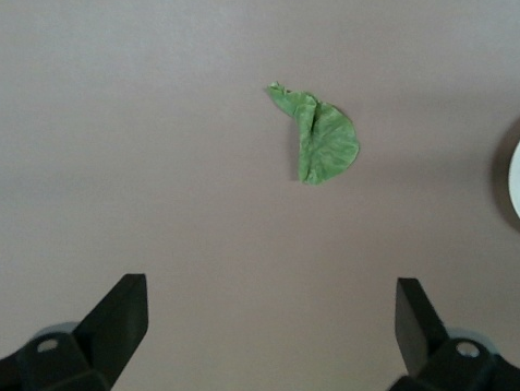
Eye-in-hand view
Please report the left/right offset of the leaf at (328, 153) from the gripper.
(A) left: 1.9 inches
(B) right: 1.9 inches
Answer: (B)
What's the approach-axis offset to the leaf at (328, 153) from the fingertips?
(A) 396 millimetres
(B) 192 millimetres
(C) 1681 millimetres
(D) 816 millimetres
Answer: (A)
